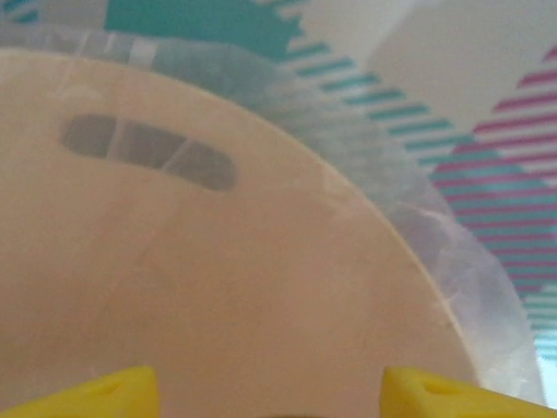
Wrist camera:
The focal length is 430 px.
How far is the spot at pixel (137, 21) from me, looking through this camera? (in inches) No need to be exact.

8in or so.

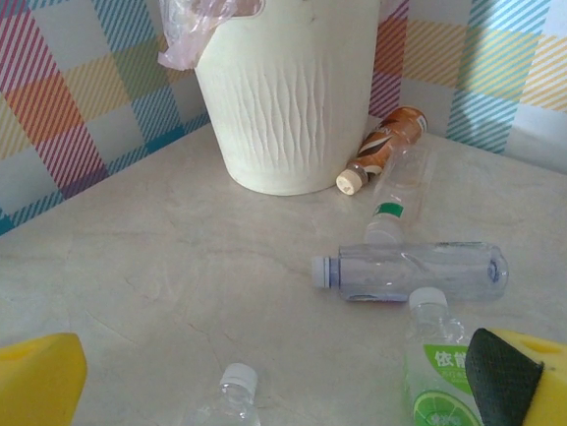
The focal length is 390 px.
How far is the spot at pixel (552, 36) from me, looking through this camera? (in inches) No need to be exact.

18in or so.

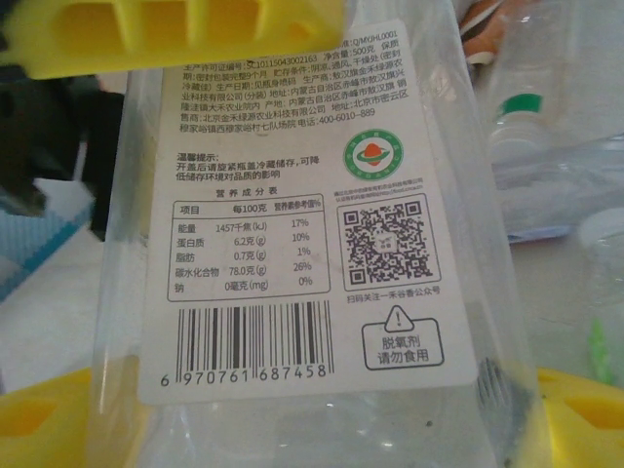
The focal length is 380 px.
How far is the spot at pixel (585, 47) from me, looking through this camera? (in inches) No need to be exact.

14in or so.

